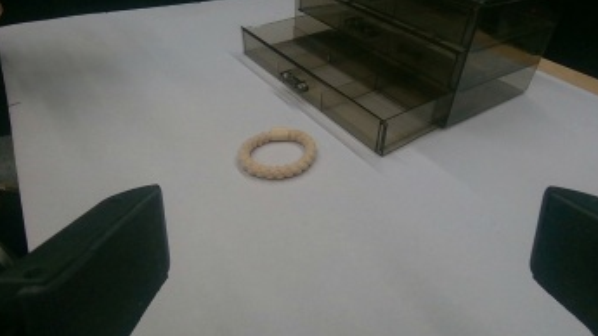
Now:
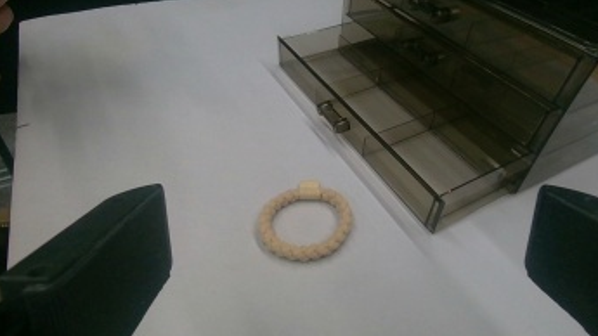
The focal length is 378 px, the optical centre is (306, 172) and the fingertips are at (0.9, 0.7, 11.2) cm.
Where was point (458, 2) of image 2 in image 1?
out of view
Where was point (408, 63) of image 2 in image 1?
[352, 40]
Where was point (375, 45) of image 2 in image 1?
[325, 34]
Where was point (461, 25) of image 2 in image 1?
out of view
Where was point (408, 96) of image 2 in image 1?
[354, 65]
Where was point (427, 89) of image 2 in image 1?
[369, 60]
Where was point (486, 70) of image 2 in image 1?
[410, 31]
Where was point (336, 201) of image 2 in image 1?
[302, 138]
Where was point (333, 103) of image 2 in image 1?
[293, 71]
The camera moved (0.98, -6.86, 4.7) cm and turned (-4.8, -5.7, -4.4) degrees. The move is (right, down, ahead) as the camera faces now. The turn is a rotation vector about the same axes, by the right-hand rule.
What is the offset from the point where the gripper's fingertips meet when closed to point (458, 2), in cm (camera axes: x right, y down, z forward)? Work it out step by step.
Same point in image 1: out of view, so can't triangulate
Depth ≈ 25.1 cm
Right of the camera ≈ 10.2 cm
Down from the camera ≈ -11.4 cm
From the fingertips = (right, down, depth) − fingertips = (10.2, -11.4, 25.1) − (0.9, 0.7, 11.2) = (9.3, -12.1, 13.9) cm
Between the fingers? no
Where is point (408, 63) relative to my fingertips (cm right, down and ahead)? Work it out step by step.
Same point in image 1: (352, 40)
Lens distortion: small
Corrected for the turn = (352, 40) rotated by (4.8, 5.7, 4.4) degrees = (405, 6)
Parallax in y = 6 − 63 = -57 px
Pixels from centre = 6 − 172 = -166 px
Depth = (focal length × move down − pixels from centre × move ahead) ÷ parallax = (378 × (-6.86) − (-166) × 4.7) ÷ (-57) = (-2593.08 − (-780.2)) ÷ (-57) = -1812.88 ÷ (-57) = 31.8 cm
Right of the camera = (x − centre x) × depth ÷ focal length = (408 − 306) × 31.8 ÷ 378 = 8.6 cm
Down from the camera = (y − centre y) × depth ÷ focal length = (63 − 172) × 31.8 ÷ 378 = -9.2 cm
From the fingertips = (right, down, depth) − fingertips = (8.6, -9.2, 31.8) − (0.9, 0.7, 11.2) = (7.7, -9.9, 20.6) cm
Between the fingers? no
